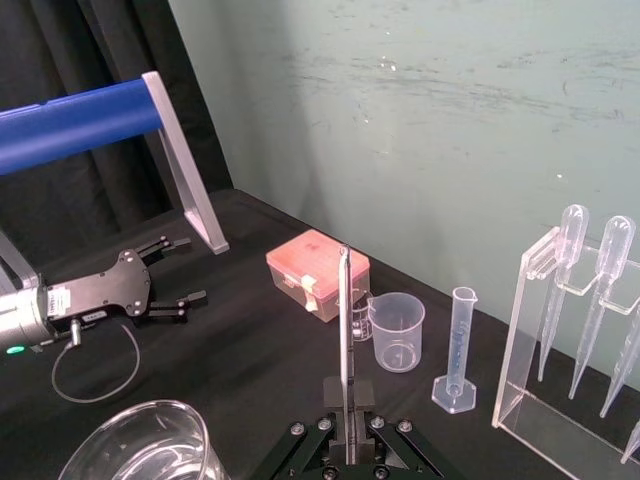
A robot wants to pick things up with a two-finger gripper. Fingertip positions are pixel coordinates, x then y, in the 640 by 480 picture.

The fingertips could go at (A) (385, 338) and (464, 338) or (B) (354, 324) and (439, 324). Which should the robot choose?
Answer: B

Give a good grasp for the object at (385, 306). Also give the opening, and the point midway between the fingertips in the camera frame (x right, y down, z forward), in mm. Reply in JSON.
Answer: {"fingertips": [[355, 328], [438, 329]], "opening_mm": 85, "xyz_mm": [75, 86, 410]}

